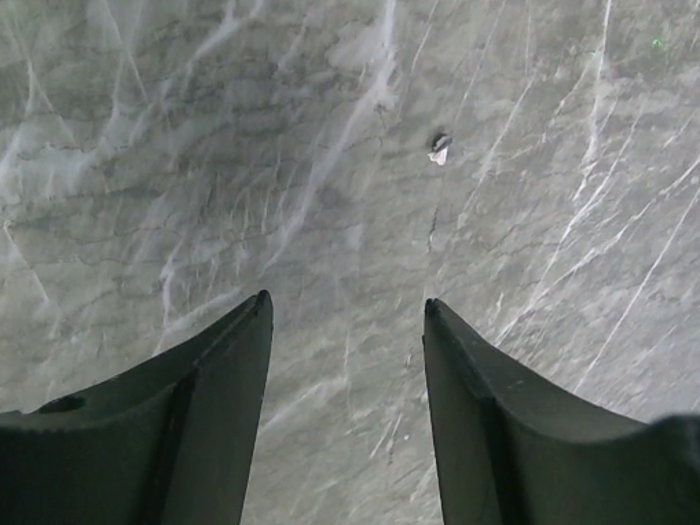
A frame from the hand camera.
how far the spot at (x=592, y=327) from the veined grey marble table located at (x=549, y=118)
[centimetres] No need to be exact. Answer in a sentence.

I get 16 centimetres.

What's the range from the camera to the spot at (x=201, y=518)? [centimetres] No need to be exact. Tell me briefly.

9 centimetres, roughly.

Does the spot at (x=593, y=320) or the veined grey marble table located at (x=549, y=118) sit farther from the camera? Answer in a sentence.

The spot at (x=593, y=320) is farther.

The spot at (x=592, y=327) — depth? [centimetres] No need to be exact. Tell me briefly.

Close to 34 centimetres.

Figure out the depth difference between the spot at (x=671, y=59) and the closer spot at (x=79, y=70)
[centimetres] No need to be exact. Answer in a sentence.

The spot at (x=671, y=59) sits 11 centimetres further back.

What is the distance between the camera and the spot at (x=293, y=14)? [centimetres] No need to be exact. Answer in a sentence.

It's 16 centimetres away.

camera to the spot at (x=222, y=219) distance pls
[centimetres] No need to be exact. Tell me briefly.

18 centimetres, roughly.

